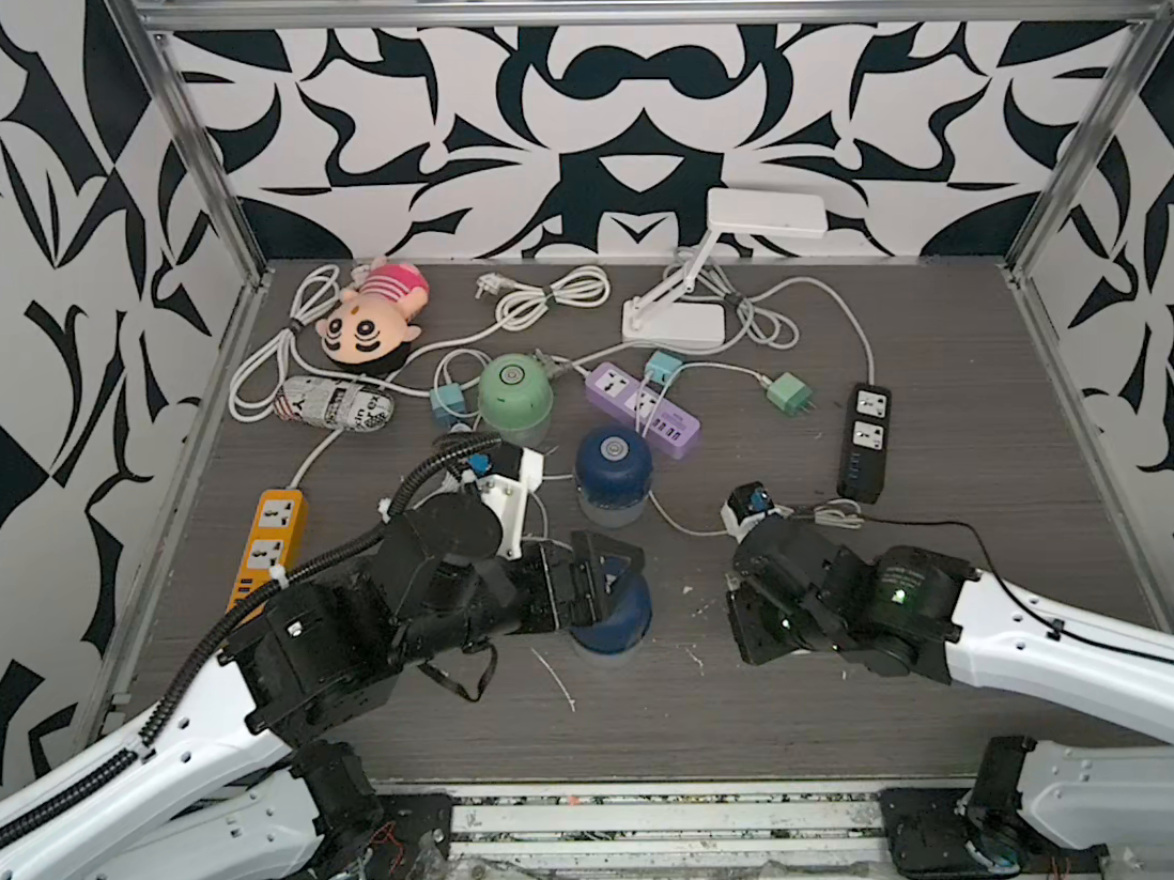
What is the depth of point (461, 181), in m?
1.150
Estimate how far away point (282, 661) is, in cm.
48.1
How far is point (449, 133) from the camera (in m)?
1.090
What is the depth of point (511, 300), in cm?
113.6
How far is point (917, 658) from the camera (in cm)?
54.8
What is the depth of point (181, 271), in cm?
107.4
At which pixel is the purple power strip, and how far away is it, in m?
(658, 418), 1.013 m
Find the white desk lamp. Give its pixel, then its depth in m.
(658, 315), 1.109 m
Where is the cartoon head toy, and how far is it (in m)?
(379, 312), 1.050 m
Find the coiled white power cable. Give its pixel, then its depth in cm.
(584, 287), 115.6 cm
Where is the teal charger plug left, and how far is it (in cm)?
(447, 399), 102.5 cm
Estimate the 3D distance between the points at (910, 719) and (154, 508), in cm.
91.9
